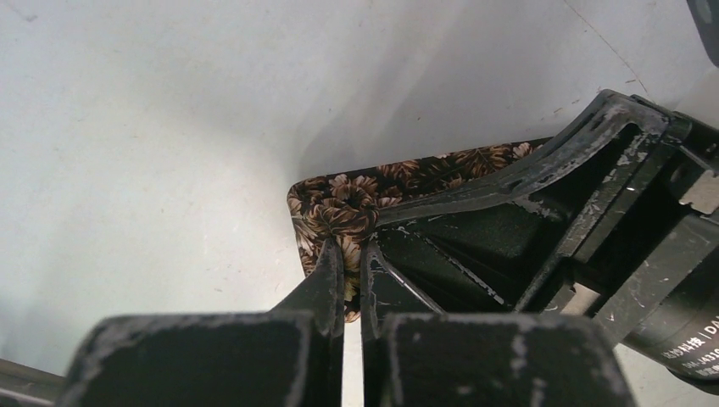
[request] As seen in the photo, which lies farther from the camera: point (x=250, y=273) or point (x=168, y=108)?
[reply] point (x=250, y=273)
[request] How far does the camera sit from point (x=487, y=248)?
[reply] 14.3 cm
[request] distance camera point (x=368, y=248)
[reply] 12.8 cm
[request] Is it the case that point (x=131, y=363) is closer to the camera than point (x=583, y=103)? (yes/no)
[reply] yes
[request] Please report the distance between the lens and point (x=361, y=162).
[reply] 18.2 cm
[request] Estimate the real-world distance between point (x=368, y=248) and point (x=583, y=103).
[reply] 15.6 cm
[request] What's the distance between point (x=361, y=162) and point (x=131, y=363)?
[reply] 15.6 cm
